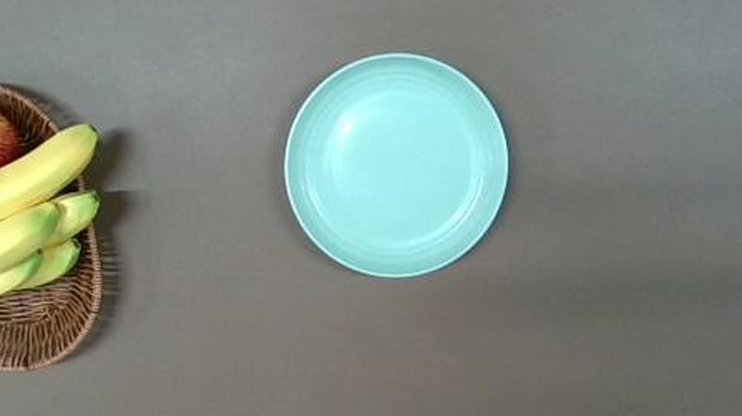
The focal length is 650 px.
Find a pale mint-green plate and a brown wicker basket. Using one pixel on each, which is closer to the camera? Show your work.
Pale mint-green plate: pixel (399, 145), depth ~ 58.9 cm
Brown wicker basket: pixel (22, 330), depth ~ 64.9 cm
Comparison: 58.9 < 64.9
Closer: pale mint-green plate
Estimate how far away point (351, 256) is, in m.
0.603
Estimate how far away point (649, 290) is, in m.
0.608
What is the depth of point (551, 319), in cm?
62.1
